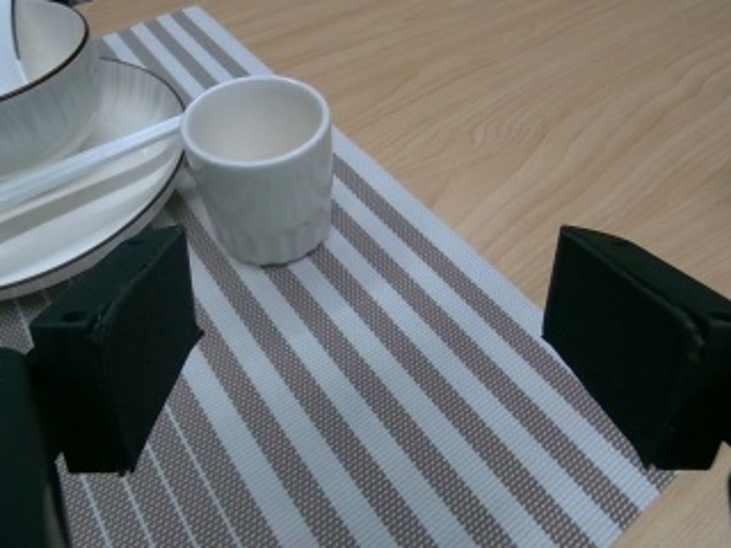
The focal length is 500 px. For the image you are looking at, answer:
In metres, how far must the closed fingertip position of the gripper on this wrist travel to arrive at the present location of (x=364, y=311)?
0.128

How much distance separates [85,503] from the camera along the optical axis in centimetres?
18.2

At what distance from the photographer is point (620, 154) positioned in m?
0.305

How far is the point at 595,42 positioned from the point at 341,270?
11.29 inches

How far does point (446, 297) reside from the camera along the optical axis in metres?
0.240

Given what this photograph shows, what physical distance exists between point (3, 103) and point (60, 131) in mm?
29

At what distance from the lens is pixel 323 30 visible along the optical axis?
387 millimetres

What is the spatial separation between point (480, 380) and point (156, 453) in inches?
5.40

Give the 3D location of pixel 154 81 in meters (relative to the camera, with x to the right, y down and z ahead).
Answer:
(-0.126, -0.115, 0.289)

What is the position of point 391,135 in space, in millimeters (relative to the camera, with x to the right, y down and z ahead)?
(16, -86, 311)

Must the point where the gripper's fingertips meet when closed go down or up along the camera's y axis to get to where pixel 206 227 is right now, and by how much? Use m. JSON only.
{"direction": "up", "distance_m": 0.021}

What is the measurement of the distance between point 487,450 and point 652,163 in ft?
0.687

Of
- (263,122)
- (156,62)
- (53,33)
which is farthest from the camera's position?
(156,62)

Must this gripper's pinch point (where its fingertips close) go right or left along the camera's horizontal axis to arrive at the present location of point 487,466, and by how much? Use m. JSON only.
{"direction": "right", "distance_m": 0.048}

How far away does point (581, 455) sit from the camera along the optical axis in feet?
0.649

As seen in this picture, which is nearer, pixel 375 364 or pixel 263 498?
pixel 263 498

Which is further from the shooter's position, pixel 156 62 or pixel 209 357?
pixel 156 62

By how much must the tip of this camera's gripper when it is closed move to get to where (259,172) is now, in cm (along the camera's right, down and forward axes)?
(-4.1, -3.5, 8.5)

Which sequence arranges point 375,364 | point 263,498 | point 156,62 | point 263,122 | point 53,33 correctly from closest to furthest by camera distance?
1. point 263,498
2. point 375,364
3. point 263,122
4. point 53,33
5. point 156,62

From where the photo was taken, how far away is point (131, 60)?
359 millimetres

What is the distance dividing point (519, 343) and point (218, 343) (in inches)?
5.36

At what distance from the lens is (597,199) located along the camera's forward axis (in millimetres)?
282

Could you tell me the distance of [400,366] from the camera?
0.716ft

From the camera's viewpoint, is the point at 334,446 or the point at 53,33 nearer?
the point at 334,446

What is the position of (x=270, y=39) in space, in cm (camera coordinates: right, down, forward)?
(-7.3, -18.1, 37.8)

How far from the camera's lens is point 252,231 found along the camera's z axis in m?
0.221
